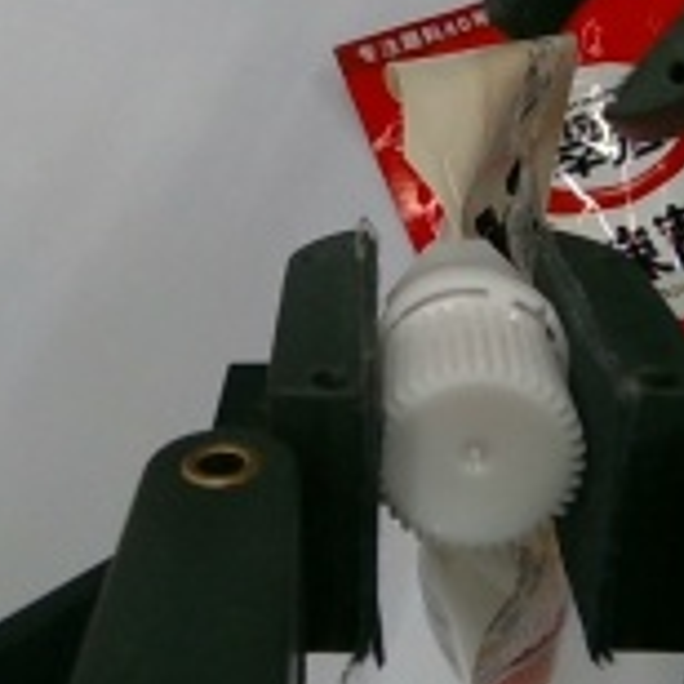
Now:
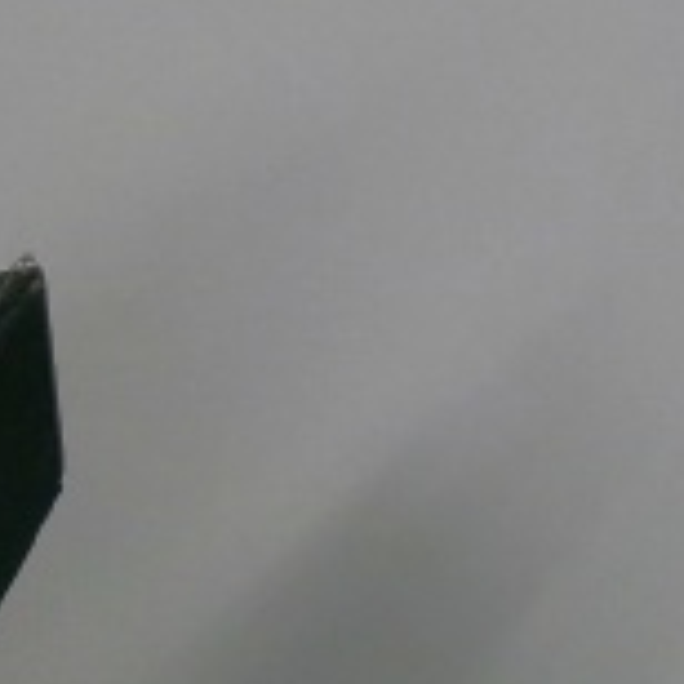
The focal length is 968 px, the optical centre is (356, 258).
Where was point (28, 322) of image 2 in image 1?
on the gripper
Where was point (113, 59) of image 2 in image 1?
out of view
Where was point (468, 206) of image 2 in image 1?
out of view
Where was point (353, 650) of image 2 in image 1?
out of view
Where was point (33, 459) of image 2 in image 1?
on the gripper
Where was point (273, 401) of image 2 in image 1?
out of view
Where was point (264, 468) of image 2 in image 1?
out of view
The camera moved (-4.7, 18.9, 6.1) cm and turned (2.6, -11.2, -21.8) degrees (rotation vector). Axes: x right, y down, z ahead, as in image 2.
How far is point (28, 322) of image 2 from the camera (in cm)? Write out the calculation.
Match in image 1: it moves with the camera, so can't triangulate
Depth ~ 9.0 cm
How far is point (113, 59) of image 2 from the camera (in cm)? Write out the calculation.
Match in image 1: out of view, so can't triangulate
Depth ~ 21.2 cm
